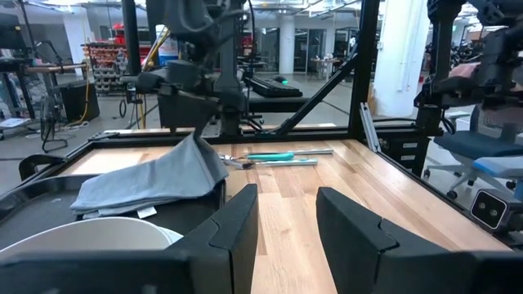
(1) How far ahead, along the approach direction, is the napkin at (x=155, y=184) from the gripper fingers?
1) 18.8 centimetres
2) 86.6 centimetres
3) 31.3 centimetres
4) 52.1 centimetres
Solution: 3
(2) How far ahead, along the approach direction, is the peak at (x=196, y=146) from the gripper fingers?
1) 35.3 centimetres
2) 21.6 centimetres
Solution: 1
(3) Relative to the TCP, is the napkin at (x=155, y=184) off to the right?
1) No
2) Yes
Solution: 1
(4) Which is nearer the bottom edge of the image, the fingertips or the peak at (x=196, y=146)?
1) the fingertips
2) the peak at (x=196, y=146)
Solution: 1
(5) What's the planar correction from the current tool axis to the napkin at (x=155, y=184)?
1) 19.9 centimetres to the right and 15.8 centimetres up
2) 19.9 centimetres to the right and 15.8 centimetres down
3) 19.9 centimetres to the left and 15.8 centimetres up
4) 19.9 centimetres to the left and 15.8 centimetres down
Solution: 4
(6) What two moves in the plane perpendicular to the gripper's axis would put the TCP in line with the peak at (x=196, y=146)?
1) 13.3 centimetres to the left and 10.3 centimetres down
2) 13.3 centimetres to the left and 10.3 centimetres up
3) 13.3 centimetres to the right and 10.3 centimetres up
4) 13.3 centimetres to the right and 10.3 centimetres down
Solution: 1
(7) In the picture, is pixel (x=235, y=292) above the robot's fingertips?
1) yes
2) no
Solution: 2
